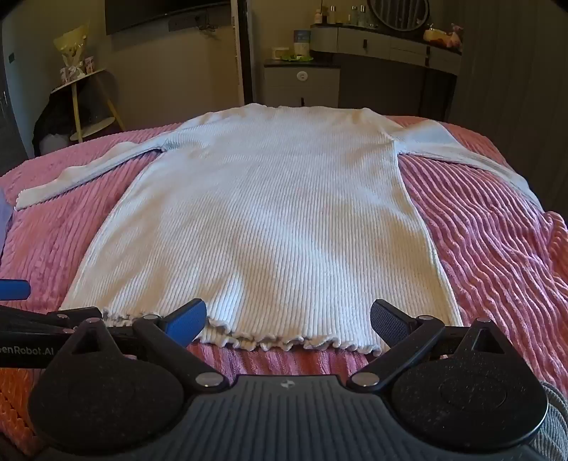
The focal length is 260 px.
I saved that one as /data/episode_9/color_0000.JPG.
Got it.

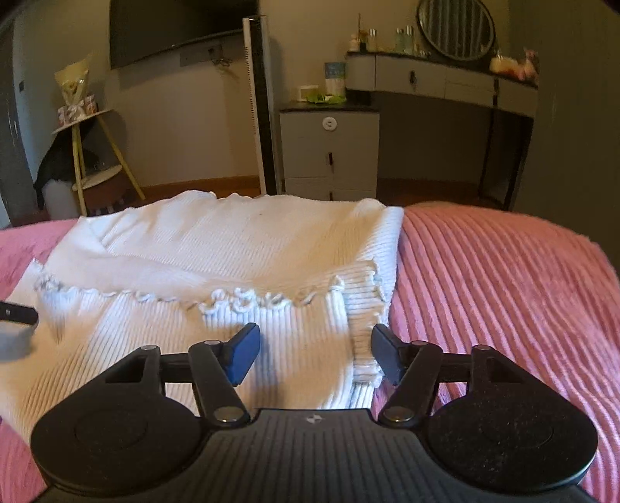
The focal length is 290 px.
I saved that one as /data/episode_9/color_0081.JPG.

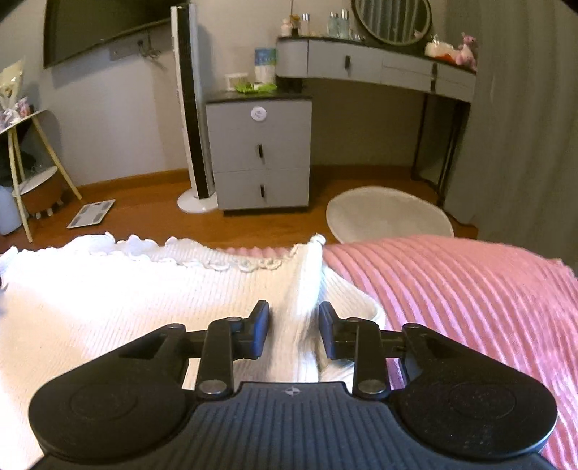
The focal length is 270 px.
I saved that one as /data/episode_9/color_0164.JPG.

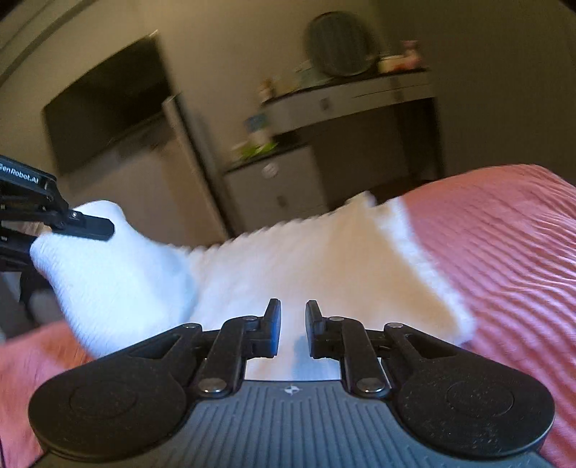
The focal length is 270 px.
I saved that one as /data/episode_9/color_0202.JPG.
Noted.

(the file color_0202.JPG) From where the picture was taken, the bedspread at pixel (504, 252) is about 175mm away.
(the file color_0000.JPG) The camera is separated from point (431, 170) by 345mm.
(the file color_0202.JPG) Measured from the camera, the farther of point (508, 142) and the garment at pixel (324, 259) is point (508, 142).
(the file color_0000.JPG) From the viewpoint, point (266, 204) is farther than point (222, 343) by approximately 109mm.
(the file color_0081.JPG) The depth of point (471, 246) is 246mm.
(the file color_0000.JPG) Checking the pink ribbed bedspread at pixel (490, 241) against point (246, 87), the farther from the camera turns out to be point (246, 87).
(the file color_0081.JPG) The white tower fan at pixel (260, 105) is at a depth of 1141mm.
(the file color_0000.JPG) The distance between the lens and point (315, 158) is 375mm.
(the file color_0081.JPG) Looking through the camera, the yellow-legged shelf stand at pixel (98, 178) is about 1379mm away.
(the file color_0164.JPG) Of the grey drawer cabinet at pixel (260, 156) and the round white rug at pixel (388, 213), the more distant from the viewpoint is the round white rug.
